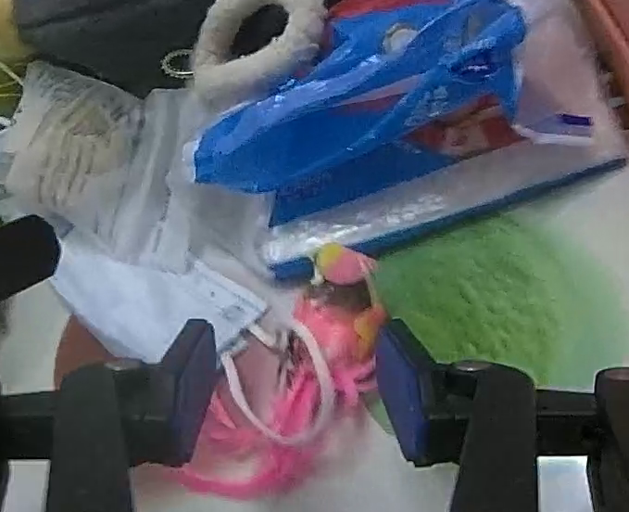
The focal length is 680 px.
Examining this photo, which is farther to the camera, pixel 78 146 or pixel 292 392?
pixel 78 146

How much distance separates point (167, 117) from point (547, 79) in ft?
0.505

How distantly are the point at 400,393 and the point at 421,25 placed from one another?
0.152 metres

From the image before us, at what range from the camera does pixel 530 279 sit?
22.0 cm

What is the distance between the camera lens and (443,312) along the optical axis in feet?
0.738

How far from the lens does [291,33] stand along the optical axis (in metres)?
0.235

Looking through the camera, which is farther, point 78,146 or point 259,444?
point 78,146

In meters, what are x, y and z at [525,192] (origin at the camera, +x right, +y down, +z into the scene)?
(0.074, -0.021, 0.234)

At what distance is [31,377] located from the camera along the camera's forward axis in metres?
0.272

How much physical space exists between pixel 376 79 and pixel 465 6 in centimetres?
3.8

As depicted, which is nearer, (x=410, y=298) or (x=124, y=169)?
(x=410, y=298)

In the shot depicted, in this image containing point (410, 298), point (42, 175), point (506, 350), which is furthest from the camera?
point (42, 175)

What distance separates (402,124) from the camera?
0.214 metres

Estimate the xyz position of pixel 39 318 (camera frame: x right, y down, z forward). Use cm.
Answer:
(-12.2, 3.0, 29.0)

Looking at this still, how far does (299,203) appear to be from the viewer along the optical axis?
0.804 ft

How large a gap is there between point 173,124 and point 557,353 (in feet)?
0.581

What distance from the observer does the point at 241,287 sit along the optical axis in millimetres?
259

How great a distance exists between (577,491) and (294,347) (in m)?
0.097

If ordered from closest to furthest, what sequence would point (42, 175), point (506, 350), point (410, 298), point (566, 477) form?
point (566, 477) → point (506, 350) → point (410, 298) → point (42, 175)

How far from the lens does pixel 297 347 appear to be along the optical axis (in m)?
0.215

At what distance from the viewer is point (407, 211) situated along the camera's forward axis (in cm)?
23.8

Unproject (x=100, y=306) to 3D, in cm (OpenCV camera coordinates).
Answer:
(-8.2, 2.1, 25.6)
